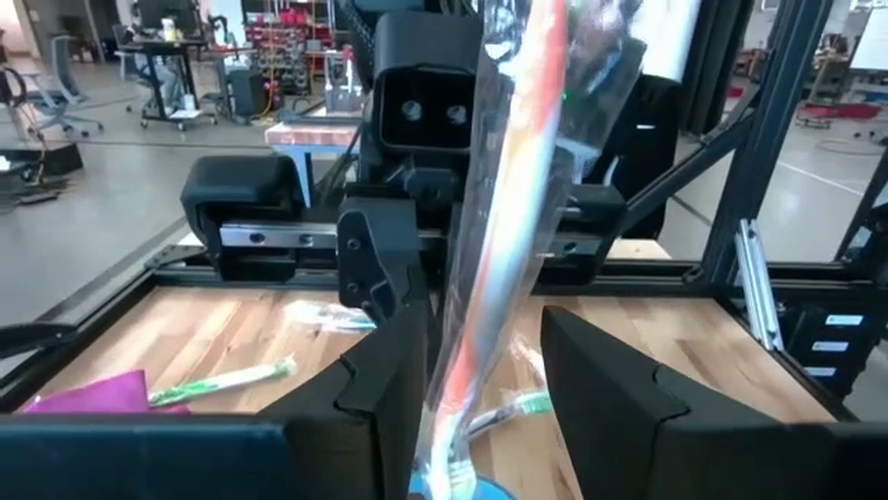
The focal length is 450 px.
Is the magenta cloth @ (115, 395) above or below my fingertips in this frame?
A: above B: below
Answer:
B: below
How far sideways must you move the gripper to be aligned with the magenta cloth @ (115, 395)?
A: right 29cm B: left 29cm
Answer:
B: left 29cm
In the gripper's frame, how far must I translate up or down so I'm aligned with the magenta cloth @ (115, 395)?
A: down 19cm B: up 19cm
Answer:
A: down 19cm
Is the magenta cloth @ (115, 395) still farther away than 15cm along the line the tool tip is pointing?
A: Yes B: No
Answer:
A: Yes
